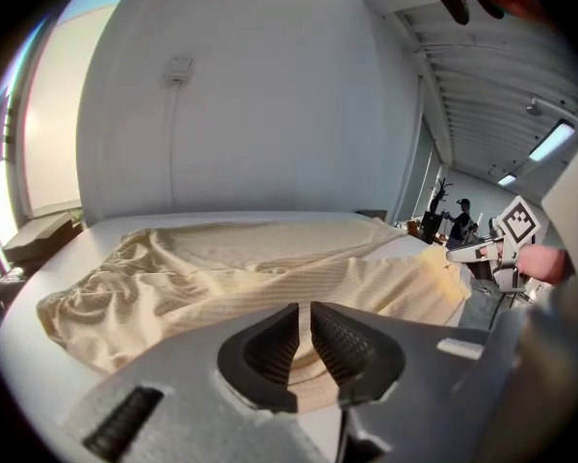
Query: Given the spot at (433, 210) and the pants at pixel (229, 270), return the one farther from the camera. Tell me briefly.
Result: The spot at (433, 210) is the farther one.
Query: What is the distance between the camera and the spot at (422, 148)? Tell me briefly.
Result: Roughly 171.2 centimeters.
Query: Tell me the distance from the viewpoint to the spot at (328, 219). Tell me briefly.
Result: Approximately 56.6 centimeters.
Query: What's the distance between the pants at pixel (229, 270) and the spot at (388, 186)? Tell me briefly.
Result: Around 148.1 centimeters.
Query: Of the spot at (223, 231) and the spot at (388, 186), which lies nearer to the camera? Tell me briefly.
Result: the spot at (223, 231)
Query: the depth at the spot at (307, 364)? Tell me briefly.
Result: 10.4 centimeters from the camera.
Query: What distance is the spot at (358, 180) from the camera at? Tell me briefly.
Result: Its depth is about 90.0 centimeters.
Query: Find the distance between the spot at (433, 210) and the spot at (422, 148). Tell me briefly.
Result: It comes to 116.4 centimeters.
